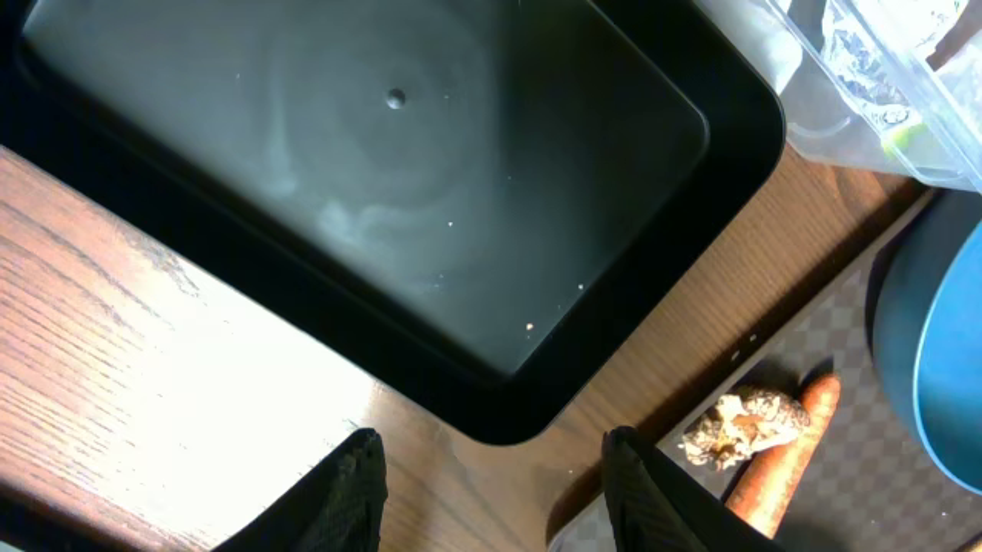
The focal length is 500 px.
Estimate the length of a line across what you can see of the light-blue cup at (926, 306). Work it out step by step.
Physical size ~ 12.3 cm
Edge pixels: (926, 212), (926, 451)
Size in the image = 451 - 212 = 239 px
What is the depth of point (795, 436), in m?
0.261
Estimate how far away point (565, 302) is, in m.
0.247
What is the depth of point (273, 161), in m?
0.213
